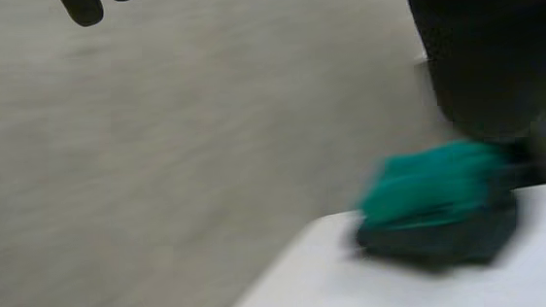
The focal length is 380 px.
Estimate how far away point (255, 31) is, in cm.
103.1
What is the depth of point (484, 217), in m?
0.530
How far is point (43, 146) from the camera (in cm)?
61.8
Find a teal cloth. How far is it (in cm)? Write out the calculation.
Pixel: (434, 187)
Edge pixels: (361, 202), (491, 173)
Size in the image = sqrt((491 - 361)**2 + (202 - 173)**2) = 133 px
Physical size ~ 19.6 cm
Distance from the camera = focal length * physical size / size in the image = 380 * 19.6 / 133 = 56.0 cm
